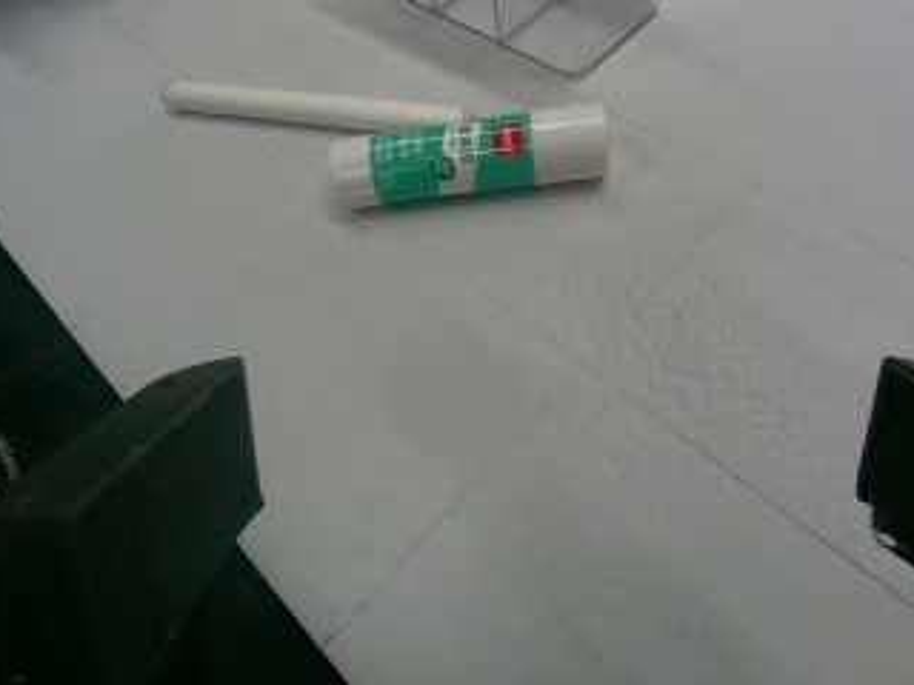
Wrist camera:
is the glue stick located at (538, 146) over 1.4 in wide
No.
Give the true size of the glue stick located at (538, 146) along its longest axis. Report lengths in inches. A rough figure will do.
close to 4 in
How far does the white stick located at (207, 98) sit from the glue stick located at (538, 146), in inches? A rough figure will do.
Roughly 6 in.
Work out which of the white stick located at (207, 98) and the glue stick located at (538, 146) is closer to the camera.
Going with the glue stick.
